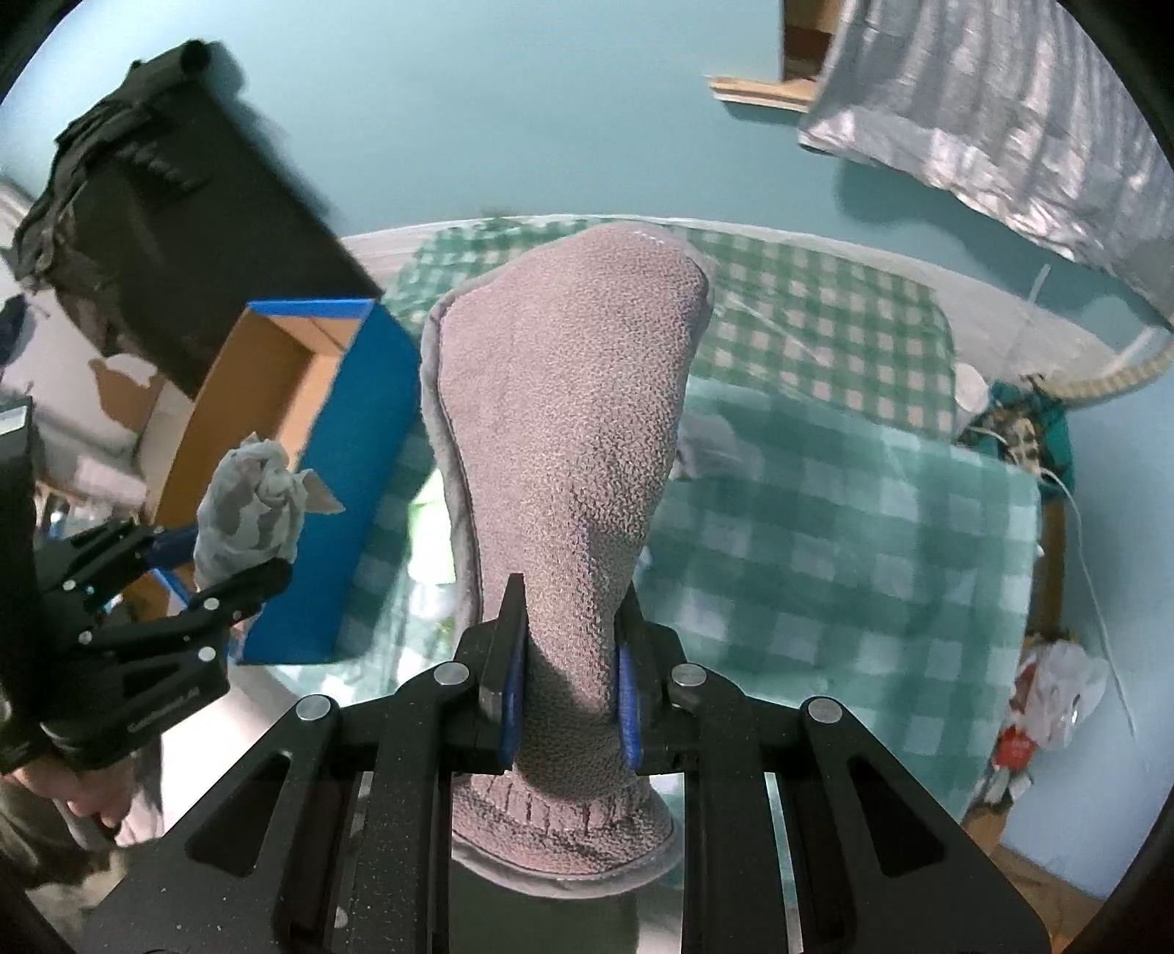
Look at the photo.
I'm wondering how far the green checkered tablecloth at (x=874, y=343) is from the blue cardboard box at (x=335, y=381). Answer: Roughly 818 mm in a straight line.
